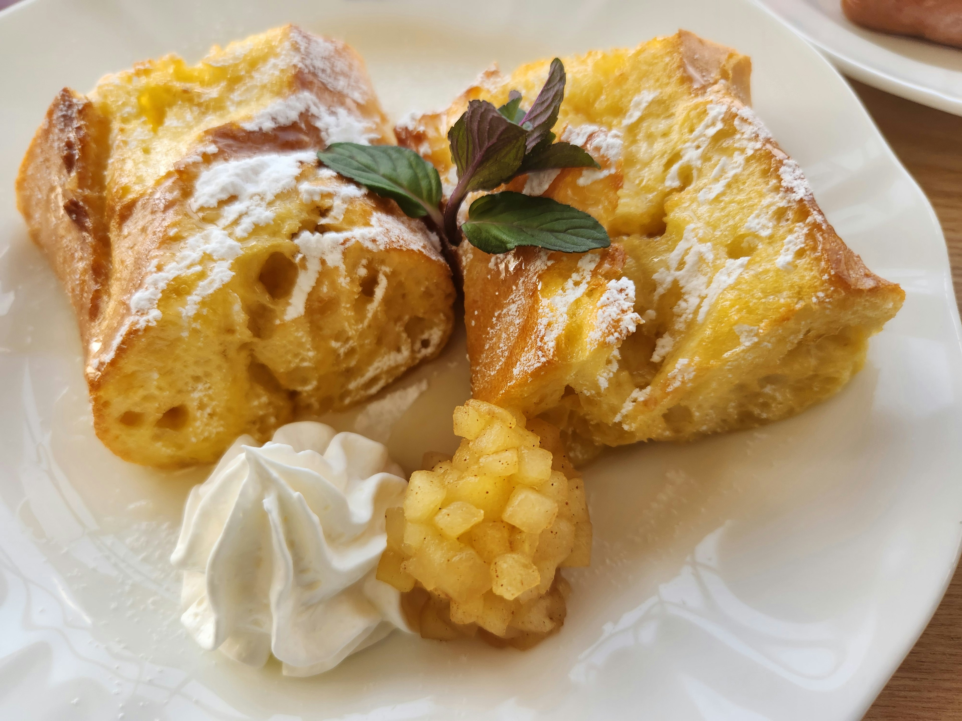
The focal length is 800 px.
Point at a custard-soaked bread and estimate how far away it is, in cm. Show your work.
Pixel: (670, 266)
Endpoints: (531, 66), (769, 420)
Span in the image = sqrt((769 - 531)^2 + (420 - 66)^2) = 427 px
Actual span: about 8.1 cm
Distance from the camera = focal length * actual span / span in the image = 800 * 8.1 / 427 = 15.2 cm
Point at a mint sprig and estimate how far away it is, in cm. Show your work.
Pixel: (485, 170)
Endpoints: (318, 156), (595, 167)
Span in the image = sqrt((595 - 318)^2 + (167 - 156)^2) = 277 px
Actual span: about 5.3 cm
Distance from the camera = focal length * actual span / span in the image = 800 * 5.3 / 277 = 15.3 cm
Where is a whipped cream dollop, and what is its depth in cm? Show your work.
Pixel: (291, 550)
Endpoints: (251, 663), (332, 429)
Span in the image = sqrt((332 - 251)^2 + (663 - 429)^2) = 248 px
Actual span: about 4.6 cm
Distance from the camera = focal length * actual span / span in the image = 800 * 4.6 / 248 = 14.8 cm
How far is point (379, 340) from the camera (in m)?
0.173
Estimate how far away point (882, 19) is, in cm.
21.4
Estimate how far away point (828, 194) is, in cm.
18.1
